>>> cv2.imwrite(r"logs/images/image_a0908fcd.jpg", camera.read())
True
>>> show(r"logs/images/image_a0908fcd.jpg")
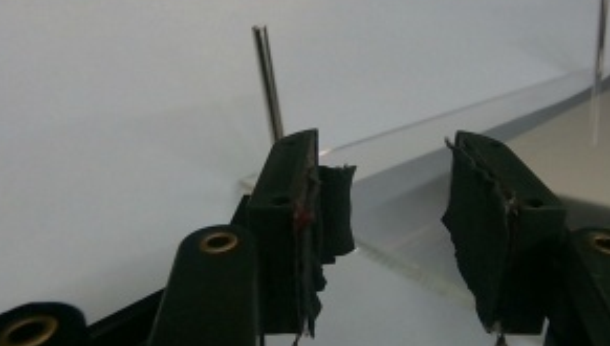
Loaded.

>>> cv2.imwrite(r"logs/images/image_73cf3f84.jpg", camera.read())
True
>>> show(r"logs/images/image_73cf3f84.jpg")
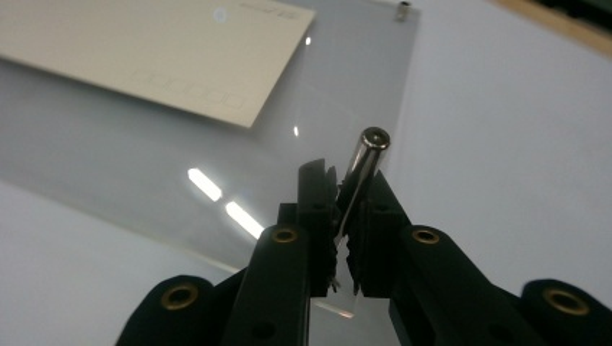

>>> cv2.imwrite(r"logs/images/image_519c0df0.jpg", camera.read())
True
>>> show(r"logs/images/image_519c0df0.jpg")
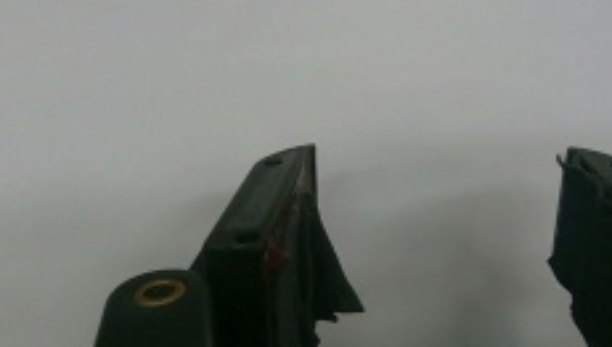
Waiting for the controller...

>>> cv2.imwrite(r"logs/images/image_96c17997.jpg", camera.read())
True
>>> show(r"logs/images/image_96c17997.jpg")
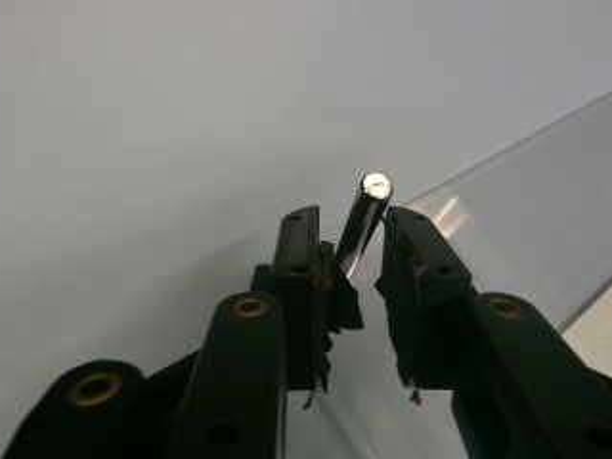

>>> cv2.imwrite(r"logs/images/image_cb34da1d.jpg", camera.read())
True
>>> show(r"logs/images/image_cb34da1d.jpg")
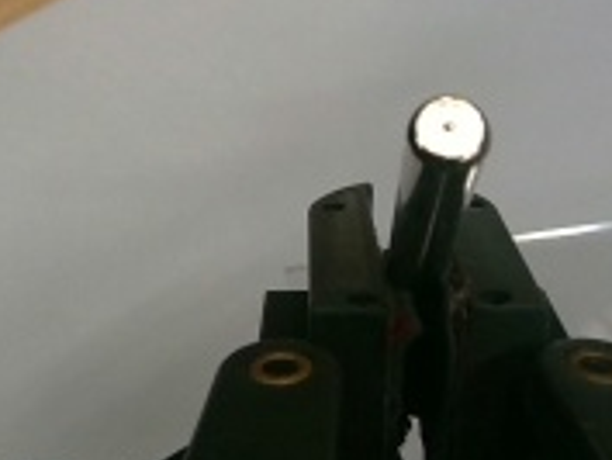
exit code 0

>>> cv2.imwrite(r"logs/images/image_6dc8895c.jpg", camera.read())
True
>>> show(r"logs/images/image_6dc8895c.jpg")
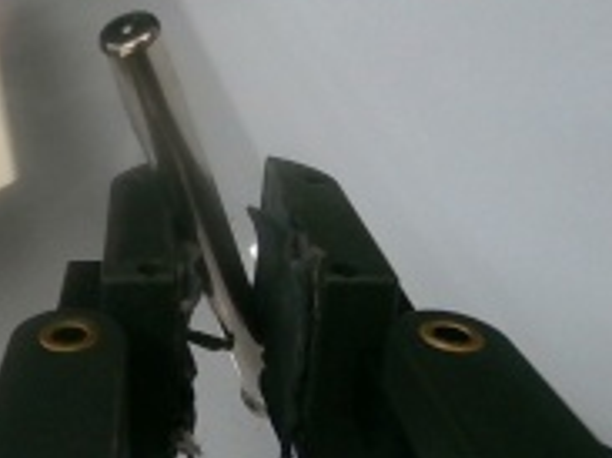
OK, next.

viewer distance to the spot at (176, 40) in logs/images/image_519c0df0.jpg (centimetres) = 16.3
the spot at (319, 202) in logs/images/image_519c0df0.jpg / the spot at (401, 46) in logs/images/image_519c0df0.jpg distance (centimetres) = 5.1
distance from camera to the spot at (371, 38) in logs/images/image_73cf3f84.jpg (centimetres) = 23.7
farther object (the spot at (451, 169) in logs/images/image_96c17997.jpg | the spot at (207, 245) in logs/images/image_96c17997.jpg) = spot at (451, 169) in logs/images/image_96c17997.jpg
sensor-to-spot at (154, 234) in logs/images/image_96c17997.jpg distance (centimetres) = 13.8
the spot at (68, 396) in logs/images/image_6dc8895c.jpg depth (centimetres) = 6.3
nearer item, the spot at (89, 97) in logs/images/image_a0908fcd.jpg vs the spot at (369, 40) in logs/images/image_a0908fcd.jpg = spot at (89, 97) in logs/images/image_a0908fcd.jpg
